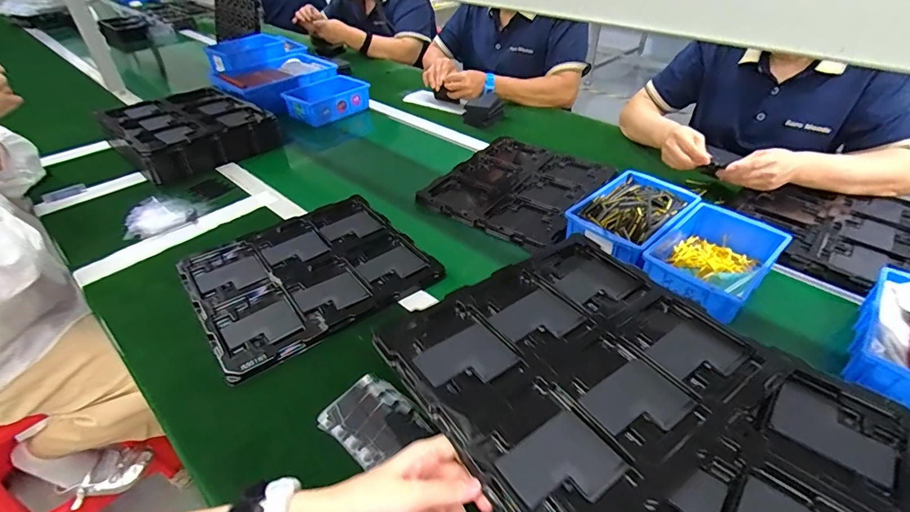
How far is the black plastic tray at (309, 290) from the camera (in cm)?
68.4
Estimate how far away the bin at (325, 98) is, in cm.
117.6
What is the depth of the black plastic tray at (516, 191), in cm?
88.2
